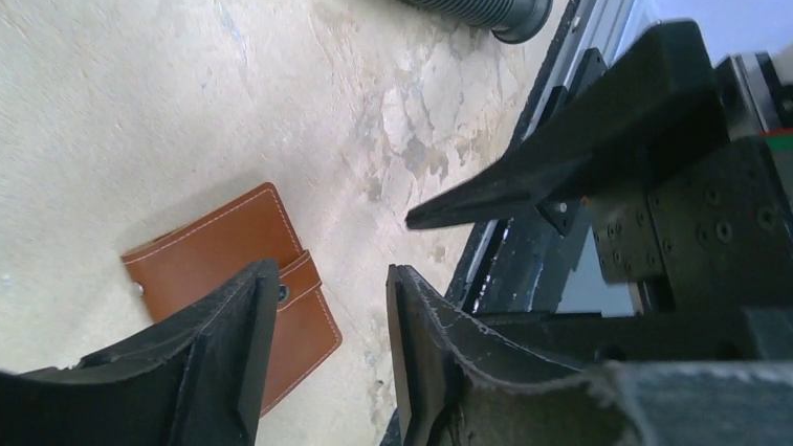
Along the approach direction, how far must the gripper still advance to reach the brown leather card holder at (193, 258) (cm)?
approx. 3.7 centimetres
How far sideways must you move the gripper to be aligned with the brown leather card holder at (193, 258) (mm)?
left: 67 millimetres
